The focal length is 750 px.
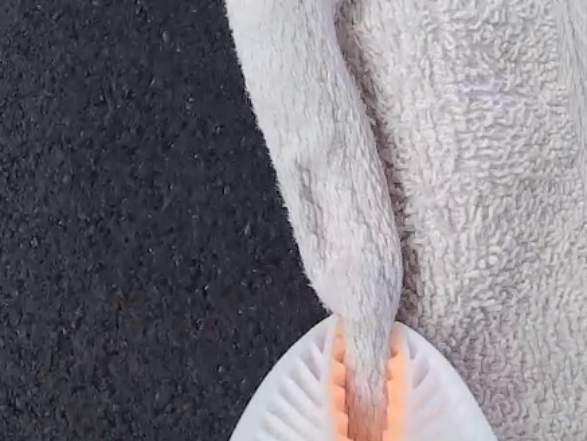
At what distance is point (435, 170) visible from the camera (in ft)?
0.40

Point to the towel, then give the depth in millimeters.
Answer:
[489, 120], 122 millimeters

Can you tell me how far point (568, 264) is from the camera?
0.391ft

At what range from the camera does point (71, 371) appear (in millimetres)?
114

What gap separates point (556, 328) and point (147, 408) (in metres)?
0.07

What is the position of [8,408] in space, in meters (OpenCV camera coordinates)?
(-0.050, 0.032, 0.113)

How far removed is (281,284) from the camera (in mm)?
117

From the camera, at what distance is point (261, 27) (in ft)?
0.41

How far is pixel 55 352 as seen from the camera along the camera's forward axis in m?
0.12

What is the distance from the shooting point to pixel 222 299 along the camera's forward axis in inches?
4.59

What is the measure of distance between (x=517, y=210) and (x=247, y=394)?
5.4 centimetres

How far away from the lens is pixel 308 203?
11.8 cm

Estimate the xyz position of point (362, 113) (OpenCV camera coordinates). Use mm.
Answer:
(11, -18, 122)

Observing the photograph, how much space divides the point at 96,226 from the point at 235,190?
2.5 cm

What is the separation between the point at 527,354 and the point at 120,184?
7.3cm
